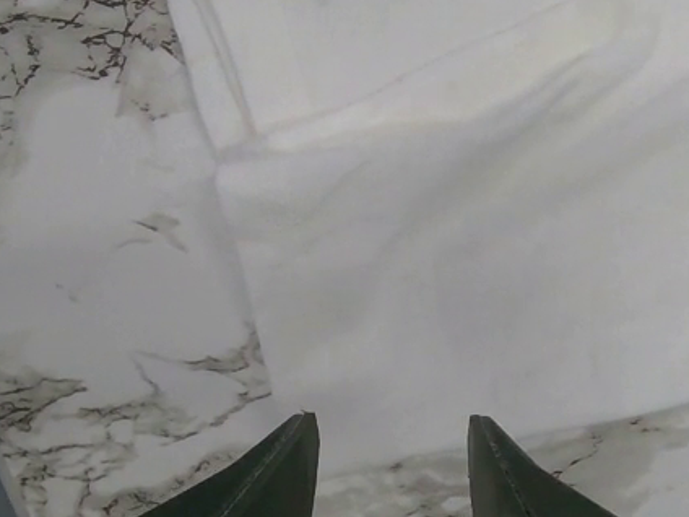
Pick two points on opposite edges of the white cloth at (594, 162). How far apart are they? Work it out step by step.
Real size ~ 13.5 cm
Edges: (559, 6), (651, 408)
Size in the image = sqrt((651 - 559)**2 + (408 - 6)**2) = 412 px
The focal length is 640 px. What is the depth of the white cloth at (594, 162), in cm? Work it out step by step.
Distance from the camera = focal length * real size / size in the image = 640 * 13.5 / 412 = 21.0 cm
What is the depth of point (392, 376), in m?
0.224
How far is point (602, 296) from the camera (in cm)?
21.4
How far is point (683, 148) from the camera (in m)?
0.200
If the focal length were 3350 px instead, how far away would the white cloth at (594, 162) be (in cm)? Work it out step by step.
Distance from the camera = focal length * real size / size in the image = 3350 * 13.5 / 412 = 109.8 cm
